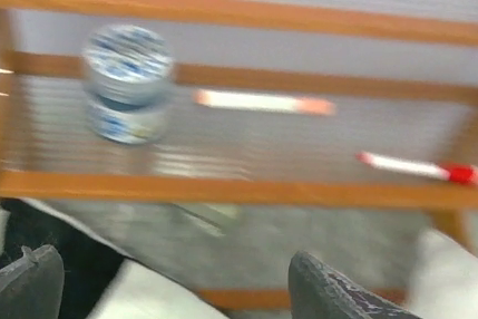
In this photo, which way must the red-capped marker at (459,173) travel vertically to reach the pillow at (468,298): up or down?
Answer:
down
State which side of the image the red-capped marker at (459,173) should be moved toward to align with the gripper.
Answer:
left
If the goal is clearance from the pillow at (468,298), is the correct sideways move for the gripper right or left?
Answer:
left
